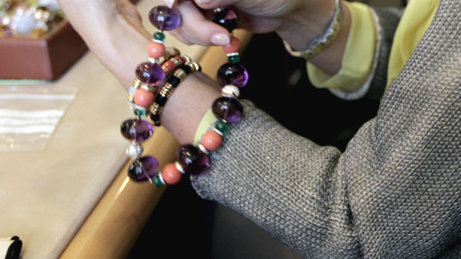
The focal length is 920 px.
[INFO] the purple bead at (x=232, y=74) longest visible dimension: 21 mm.
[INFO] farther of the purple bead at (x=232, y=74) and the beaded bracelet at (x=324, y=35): The beaded bracelet.
